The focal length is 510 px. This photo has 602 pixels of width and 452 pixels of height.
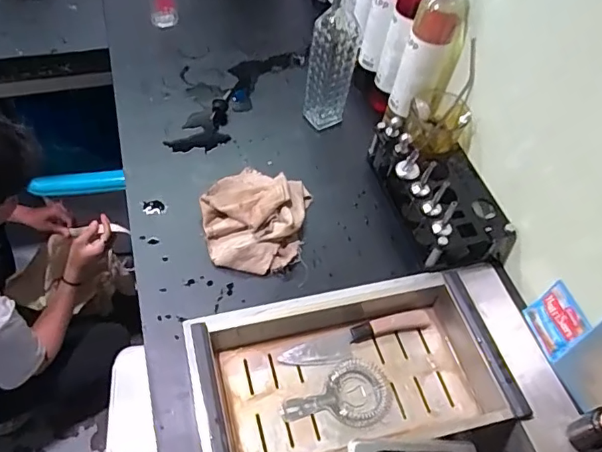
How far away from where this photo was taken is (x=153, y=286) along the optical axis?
0.687m

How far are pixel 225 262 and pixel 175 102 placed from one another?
1.169ft

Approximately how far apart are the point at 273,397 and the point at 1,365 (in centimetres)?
67.4

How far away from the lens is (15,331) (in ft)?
3.229

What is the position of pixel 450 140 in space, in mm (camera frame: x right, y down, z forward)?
(226, -129, 780)

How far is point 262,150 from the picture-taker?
85.8 cm

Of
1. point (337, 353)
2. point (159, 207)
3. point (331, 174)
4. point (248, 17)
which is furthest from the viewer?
point (248, 17)

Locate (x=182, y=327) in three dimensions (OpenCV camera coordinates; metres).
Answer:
(-0.155, 0.132, 0.653)

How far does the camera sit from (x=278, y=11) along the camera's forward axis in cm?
122.3

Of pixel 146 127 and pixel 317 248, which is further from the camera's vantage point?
pixel 146 127

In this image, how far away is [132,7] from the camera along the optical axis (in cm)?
119.5

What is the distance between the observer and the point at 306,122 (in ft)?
2.954

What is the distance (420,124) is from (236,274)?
362mm

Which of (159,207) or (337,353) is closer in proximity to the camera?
(337,353)

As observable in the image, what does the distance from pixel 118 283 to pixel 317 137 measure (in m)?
0.894

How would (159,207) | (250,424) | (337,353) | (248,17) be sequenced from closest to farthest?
(250,424)
(337,353)
(159,207)
(248,17)

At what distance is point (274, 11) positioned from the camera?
122.9cm

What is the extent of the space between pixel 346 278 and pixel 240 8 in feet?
2.680

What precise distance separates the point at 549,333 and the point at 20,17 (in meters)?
1.081

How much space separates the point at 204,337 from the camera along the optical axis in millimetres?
642

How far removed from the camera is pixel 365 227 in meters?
0.790

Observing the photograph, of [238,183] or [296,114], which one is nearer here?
[238,183]

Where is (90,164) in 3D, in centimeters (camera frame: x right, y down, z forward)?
(-59.8, -17.5, 139.9)
